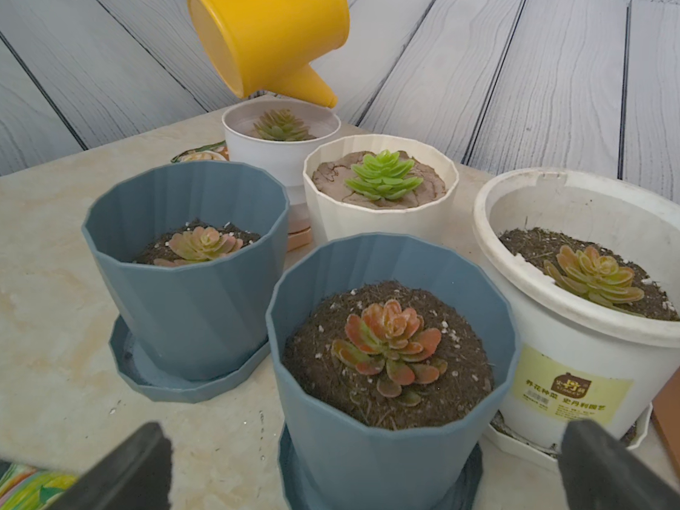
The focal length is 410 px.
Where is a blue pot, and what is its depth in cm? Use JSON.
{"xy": [191, 309], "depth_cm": 26.0}
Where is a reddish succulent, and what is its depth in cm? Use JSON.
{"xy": [392, 344], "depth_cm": 22.4}
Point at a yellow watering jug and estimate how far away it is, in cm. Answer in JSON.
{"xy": [271, 14], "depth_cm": 34.2}
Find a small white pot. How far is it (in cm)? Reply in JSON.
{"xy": [602, 357], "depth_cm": 22.3}
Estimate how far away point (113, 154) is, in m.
0.594
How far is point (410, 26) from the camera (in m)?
0.666
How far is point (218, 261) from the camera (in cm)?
24.8
